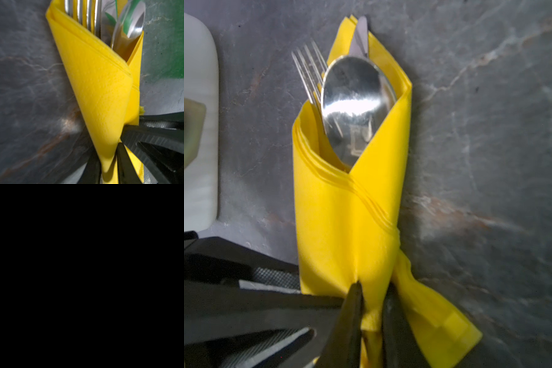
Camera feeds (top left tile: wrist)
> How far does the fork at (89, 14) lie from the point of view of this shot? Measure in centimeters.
It's about 6.0 cm away.
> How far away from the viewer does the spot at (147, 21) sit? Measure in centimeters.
Looks like 8.9 cm.
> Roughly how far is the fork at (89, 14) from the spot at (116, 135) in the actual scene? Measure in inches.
Around 2.9 in.
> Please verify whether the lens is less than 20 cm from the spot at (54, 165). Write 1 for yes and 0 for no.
1
